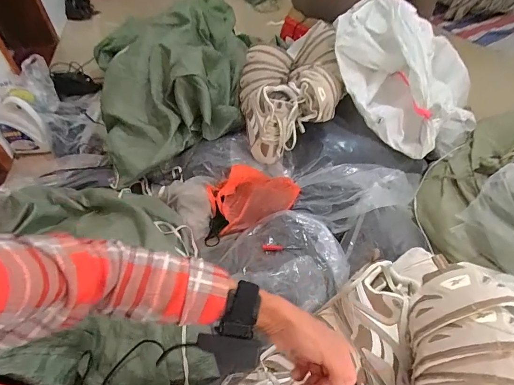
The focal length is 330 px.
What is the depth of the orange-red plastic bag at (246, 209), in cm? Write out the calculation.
Endpoints: (205, 239), (300, 190)
Physical span: about 31.6 cm
Apparent span = sqrt((300 - 205)^2 + (239 - 190)^2) = 107 px
Distance = focal length * physical span / apparent span = 330 * 31.6 / 107 = 97.5 cm
